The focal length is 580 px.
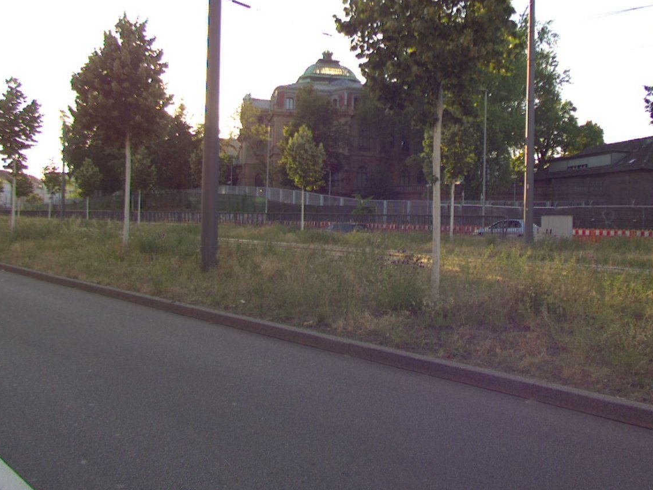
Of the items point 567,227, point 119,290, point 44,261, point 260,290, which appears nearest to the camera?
point 260,290

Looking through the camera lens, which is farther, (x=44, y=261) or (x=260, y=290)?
(x=44, y=261)

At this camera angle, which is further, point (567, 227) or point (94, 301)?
point (567, 227)

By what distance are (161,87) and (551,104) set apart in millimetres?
63110

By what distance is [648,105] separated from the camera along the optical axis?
40.3 m

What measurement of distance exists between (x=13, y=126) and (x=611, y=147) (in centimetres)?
6528

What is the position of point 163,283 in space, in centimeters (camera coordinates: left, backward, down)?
(254, -939, 57)

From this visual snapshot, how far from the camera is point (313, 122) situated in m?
68.1

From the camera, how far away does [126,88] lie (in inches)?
563

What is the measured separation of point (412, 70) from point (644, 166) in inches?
2224

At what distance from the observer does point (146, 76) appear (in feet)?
47.4

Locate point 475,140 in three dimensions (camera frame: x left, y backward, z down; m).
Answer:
(-6.38, -23.96, -4.35)

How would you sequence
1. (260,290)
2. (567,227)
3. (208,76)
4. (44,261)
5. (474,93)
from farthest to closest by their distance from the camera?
(567,227) > (44,261) > (208,76) > (260,290) > (474,93)

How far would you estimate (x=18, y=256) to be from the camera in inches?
630

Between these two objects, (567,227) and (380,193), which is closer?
(567,227)

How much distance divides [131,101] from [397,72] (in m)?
8.60

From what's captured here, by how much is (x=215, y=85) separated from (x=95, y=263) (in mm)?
4421

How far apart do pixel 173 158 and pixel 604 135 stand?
5724 centimetres

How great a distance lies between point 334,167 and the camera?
71156mm

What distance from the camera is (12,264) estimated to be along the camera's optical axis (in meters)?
14.4

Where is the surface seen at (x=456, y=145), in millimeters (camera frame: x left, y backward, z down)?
(-5369, -22990, -3947)

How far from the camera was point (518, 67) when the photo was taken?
8.12 metres

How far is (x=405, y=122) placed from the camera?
232ft
